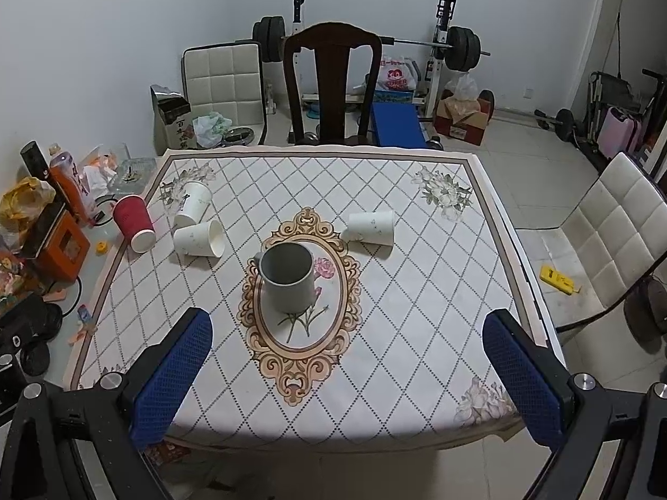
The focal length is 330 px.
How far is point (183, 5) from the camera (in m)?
1.24
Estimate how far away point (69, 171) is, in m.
0.57
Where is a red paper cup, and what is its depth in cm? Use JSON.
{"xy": [132, 219], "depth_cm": 59.2}
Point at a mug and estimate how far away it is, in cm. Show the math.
Location: (285, 267)
Endpoints: (279, 243), (300, 313)
Size in pixels = sqrt((300 - 279)^2 + (313 - 243)^2) = 73 px
Real size ≈ 12.5 cm
Depth = focal length * real size / size in pixels = 330 * 12.5 / 73 = 56.5 cm
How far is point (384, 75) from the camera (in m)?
2.17
